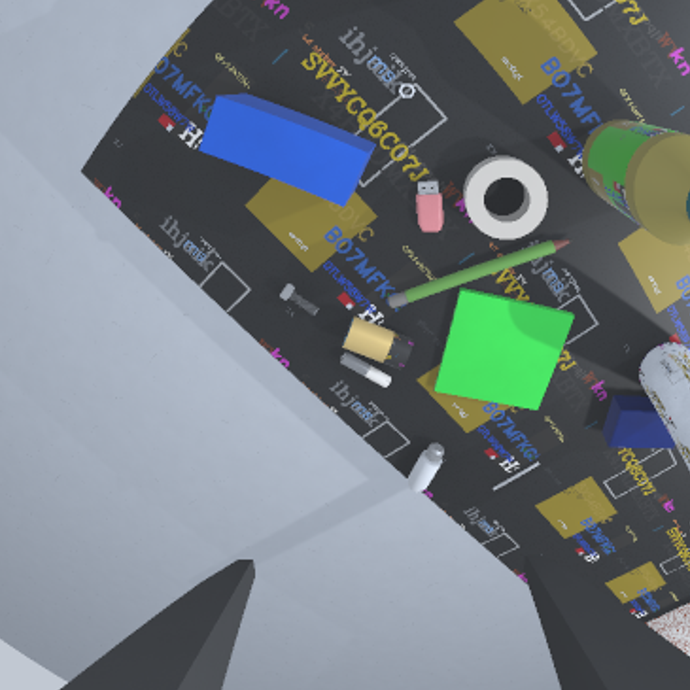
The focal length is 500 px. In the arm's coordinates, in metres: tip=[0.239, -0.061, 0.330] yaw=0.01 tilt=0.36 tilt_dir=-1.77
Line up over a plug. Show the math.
Plug: at (430, 207)
Going straight down, the gripper lands at: (412, 259)
Gap right in the picture ≈ 0.012 m
Gap up in the picture ≈ 0.042 m
Picture right, in the arm's axes = (cos(yaw), sin(yaw)) = (cos(0.01), sin(0.01)) = (1.000, 0.010)
Picture up, in the arm's axes = (-sin(yaw), cos(yaw)) = (-0.010, 1.000)
Move = gap right × picture right + gap up × picture up = 0.012 × (1.000, 0.010) + 0.042 × (-0.010, 1.000) = (0.012, 0.042) m
Goal = tip + move = (0.239, -0.061) + (0.012, 0.042) = (0.251, -0.019) m
Length of the move = √(0.012² + 0.042²) = 0.044 m
Already lined up (within 0.02 m)? 0.044 ≥ 0.02, so no
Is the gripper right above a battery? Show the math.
Battery: at (377, 343)
Going straight down, the gripper lands at: (412, 259)
Gap right in the picture ≈ -0.026 m
Gap up in the picture ≈ -0.059 m
Picture right, in the arm's axes = (cos(yaw), sin(yaw)) = (cos(0.01), sin(0.01)) = (1.000, 0.010)
Picture up, in the arm's axes = (-sin(yaw), cos(yaw)) = (-0.010, 1.000)
Move = gap right × picture right + gap up × picture up = -0.026 × (1.000, 0.010) + (-0.059) × (-0.010, 1.000) = (-0.025, -0.059) m
Goal = tip + move = (0.239, -0.061) + (-0.025, -0.059) = (0.214, -0.120) m
Length of the move = √((-0.025)² + (-0.059)²) = 0.064 m
Lined up (within 0.02 m)? 0.064 ≥ 0.02, so no
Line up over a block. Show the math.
Block: at (286, 146)
Going straight down, the gripper lands at: (412, 259)
Gap right in the picture ≈ -0.074 m
Gap up in the picture ≈ 0.093 m
Picture right, in the arm's axes = (cos(yaw), sin(yaw)) = (cos(0.01), sin(0.01)) = (1.000, 0.010)
Picture up, in the arm's axes = (-sin(yaw), cos(yaw)) = (-0.010, 1.000)
Move = gap right × picture right + gap up × picture up = -0.074 × (1.000, 0.010) + 0.093 × (-0.010, 1.000) = (-0.075, 0.092) m
Goal = tip + move = (0.239, -0.061) + (-0.075, 0.092) = (0.164, 0.031) m
Length of the move = √((-0.075)² + 0.092²) = 0.119 m
Already lined up (within 0.02 m)? 0.119 ≥ 0.02, so no
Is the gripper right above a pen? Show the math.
Pen: at (477, 271)
Going straight down, the gripper lands at: (412, 259)
Gap right in the picture ≈ 0.048 m
Gap up in the picture ≈ -0.005 m
Picture right, in the arm's axes = (cos(yaw), sin(yaw)) = (cos(0.01), sin(0.01)) = (1.000, 0.010)
Picture up, in the arm's axes = (-sin(yaw), cos(yaw)) = (-0.010, 1.000)
Move = gap right × picture right + gap up × picture up = 0.048 × (1.000, 0.010) + (-0.005) × (-0.010, 1.000) = (0.048, -0.005) m
Goal = tip + move = (0.239, -0.061) + (0.048, -0.005) = (0.287, -0.066) m
Length of the move = √(0.048² + (-0.005)²) = 0.048 m
Lined up (within 0.02 m)? 0.048 ≥ 0.02, so no
